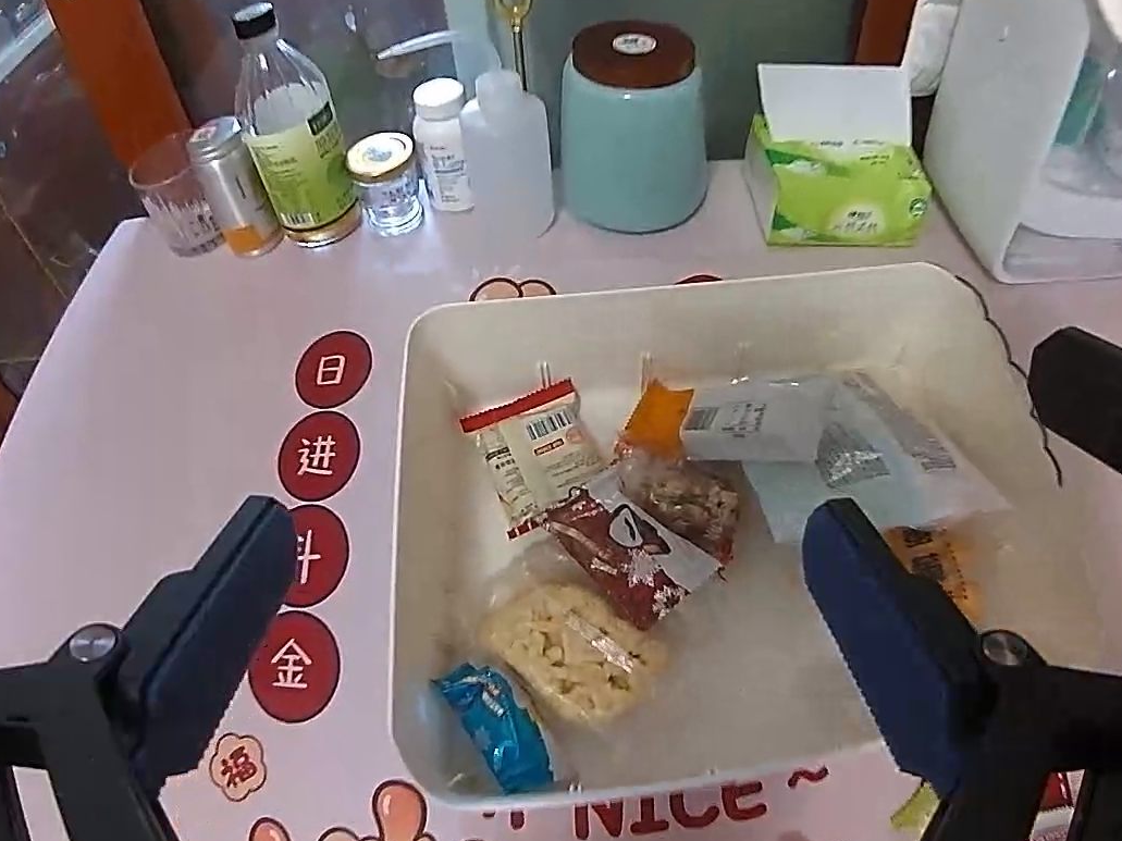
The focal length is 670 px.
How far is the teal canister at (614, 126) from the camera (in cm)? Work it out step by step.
True size: about 10.1 cm
Edges: (561, 126), (703, 126)
Apparent size = 703 - 561 = 142 px
Distance = focal length * true size / apparent size = 670 * 10.1 / 142 = 47.7 cm
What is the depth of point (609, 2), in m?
0.487
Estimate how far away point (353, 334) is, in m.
0.461
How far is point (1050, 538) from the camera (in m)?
0.244
